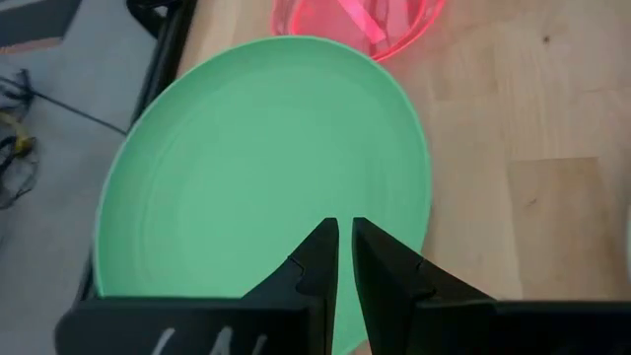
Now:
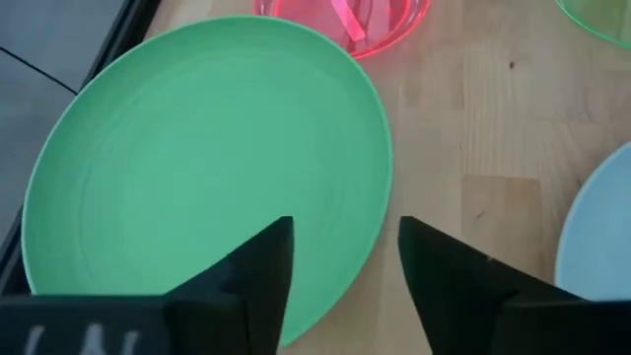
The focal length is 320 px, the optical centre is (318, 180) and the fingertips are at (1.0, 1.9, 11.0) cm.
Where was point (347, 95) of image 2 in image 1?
[375, 98]
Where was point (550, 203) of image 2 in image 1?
[612, 181]
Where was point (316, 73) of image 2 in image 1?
[342, 81]
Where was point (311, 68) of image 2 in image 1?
[335, 78]
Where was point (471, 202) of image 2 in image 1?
[521, 189]
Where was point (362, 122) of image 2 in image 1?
[393, 123]
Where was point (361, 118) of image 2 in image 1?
[392, 119]
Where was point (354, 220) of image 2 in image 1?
[399, 219]
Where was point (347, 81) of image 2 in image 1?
[373, 84]
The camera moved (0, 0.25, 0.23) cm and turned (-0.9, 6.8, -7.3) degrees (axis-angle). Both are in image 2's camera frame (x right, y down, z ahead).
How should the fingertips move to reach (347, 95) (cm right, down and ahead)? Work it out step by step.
Match in image 1: (375, 98)
Lens distortion: small
Corrected for the turn = (375, 98) rotated by (0.9, -6.8, 7.3) degrees = (347, 99)
Parallax in y = 99 − 95 = 4 px, too small to triangulate
Depth ≈ 22.2 cm
Right of the camera = (x − centre x) × depth / focal length = (347 − 318) × 22.2 / 320 = 2.0 cm
Down from the camera = (y − centre y) × depth / focal length = (95 − 180) × 22.2 / 320 = -5.9 cm
Offset = (right, down, depth) − fingertips = (2.0, -5.9, 22.2) − (1.0, 1.9, 11.0) = (1.0, -7.8, 11.2) cm
Would closing now pinch that exact spot? no
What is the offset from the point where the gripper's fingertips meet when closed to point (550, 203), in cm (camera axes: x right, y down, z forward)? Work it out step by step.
Match in image 1: (612, 181)
Lens distortion: small
Corrected for the turn = (612, 181) rotated by (0.9, -6.8, 7.3) degrees = (547, 208)
Parallax in y = 208 − 203 = 5 px, too small to triangulate
Depth ≈ 18.9 cm
Right of the camera ≈ 13.9 cm
Down from the camera ≈ 1.4 cm
Offset = (right, down, depth) − fingertips = (13.9, 1.4, 18.9) − (1.0, 1.9, 11.0) = (12.9, -0.5, 7.9) cm
Would closing now pinch that exact spot? no
